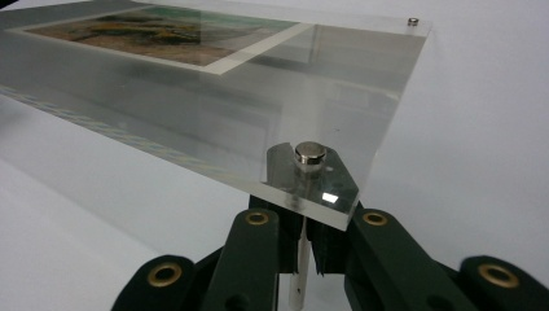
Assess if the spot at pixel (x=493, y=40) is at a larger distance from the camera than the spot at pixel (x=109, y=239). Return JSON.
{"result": true}
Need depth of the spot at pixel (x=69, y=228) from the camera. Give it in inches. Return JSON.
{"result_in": 6.3}
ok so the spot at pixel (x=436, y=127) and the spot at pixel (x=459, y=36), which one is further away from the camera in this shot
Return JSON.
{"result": "spot at pixel (x=459, y=36)"}
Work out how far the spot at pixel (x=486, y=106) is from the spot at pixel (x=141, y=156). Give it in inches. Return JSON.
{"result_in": 8.8}
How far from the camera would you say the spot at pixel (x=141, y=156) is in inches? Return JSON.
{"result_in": 7.4}
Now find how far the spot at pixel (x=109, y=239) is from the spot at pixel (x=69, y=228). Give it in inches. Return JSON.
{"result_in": 1.1}
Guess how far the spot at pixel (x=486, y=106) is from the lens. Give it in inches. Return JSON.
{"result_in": 6.8}
